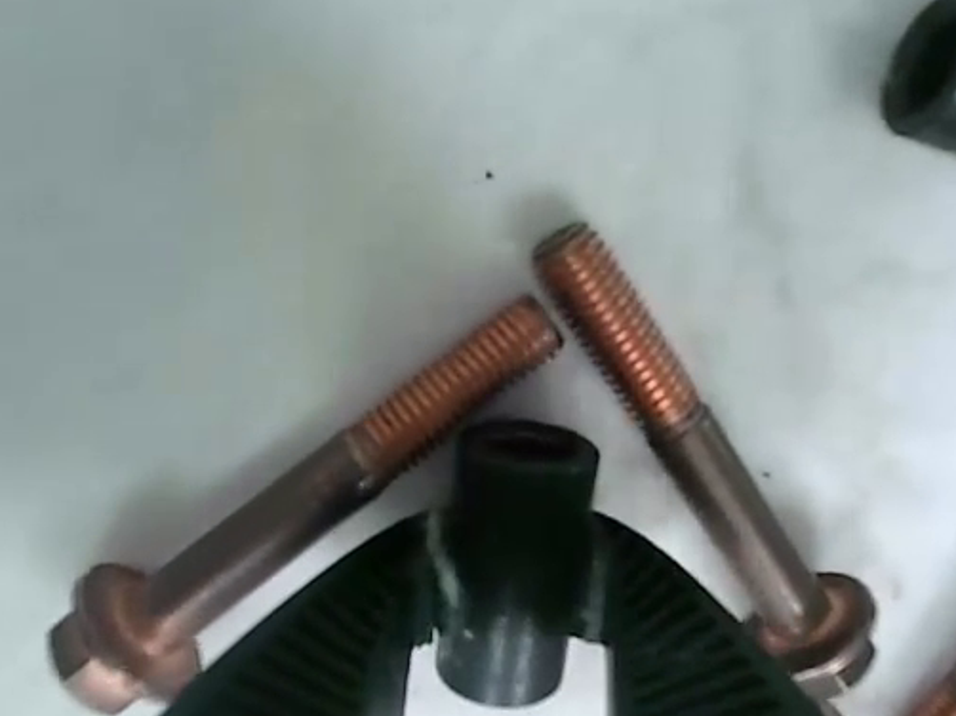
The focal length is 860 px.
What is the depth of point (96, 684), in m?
0.134
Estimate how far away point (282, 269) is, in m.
0.131
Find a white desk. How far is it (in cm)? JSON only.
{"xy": [193, 166], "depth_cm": 12.4}
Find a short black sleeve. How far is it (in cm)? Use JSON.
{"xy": [517, 492], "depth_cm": 11.5}
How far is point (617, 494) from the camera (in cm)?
15.5
